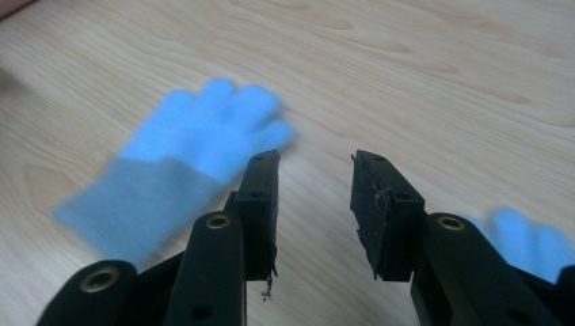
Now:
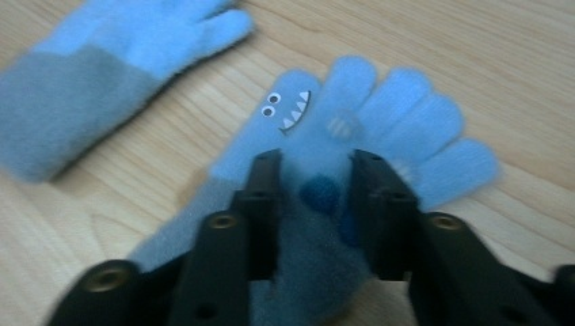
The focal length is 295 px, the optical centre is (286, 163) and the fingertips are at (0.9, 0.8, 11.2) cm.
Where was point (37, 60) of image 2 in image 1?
[126, 168]
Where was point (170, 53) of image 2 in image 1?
[230, 161]
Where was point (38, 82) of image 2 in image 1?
[131, 189]
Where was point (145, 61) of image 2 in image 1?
[213, 170]
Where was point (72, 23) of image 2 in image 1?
[149, 133]
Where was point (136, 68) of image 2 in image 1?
[206, 176]
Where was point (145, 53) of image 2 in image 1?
[212, 162]
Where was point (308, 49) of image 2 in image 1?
[337, 152]
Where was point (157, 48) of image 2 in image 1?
[220, 157]
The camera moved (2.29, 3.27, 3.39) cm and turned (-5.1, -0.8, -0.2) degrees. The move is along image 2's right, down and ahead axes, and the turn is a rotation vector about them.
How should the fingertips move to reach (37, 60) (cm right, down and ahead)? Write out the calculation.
In image 1: (126, 168)
Lens distortion: small
Corrected for the turn = (126, 168) rotated by (5.1, 0.8, 0.2) degrees = (131, 141)
Parallax in x = 131 - 37 = 94 px
Pixels from centre = 131 - 286 = -155 px
Depth = (focal length · move right - pixels from centre · move ahead) / parallax = (295 · 2.29 - (-155) · 3.39) / 94 = (675.55 - (-525.45)) / 94 = 1201 / 94 = 12.8 cm
Right of the camera = (x - centre x) · depth / focal length = (37 - 286) · 12.8 / 295 = -10.8 cm
Down from the camera = (y - centre y) · depth / focal length = (60 - 163) · 12.8 / 295 = -4.5 cm
From the fingertips = (right, down, depth) - fingertips = (-10.8, -4.5, 12.8) - (0.9, 0.8, 11.2) = (-11.7, -5.3, 1.6) cm
Between the fingers? no
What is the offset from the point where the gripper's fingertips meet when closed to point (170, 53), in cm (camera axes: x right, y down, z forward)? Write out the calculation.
In image 1: (230, 161)
Lens distortion: small
Corrected for the turn = (230, 161) rotated by (5.1, 0.8, 0.2) degrees = (234, 135)
Parallax in y = 135 - 53 = 82 px
Pixels from centre = 135 - 163 = -28 px
Depth = (focal length · move down - pixels from centre · move ahead) / parallax = (295 · 3.27 - (-28) · 3.39) / 82 = (964.65 - (-94.92)) / 82 = 1059.57 / 82 = 12.9 cm
Right of the camera = (x - centre x) · depth / focal length = (170 - 286) · 12.9 / 295 = -5.1 cm
Down from the camera = (y - centre y) · depth / focal length = (53 - 163) · 12.9 / 295 = -4.8 cm
From the fingertips = (right, down, depth) - fingertips = (-5.1, -4.8, 12.9) - (0.9, 0.8, 11.2) = (-6.0, -5.6, 1.7) cm
Between the fingers? no
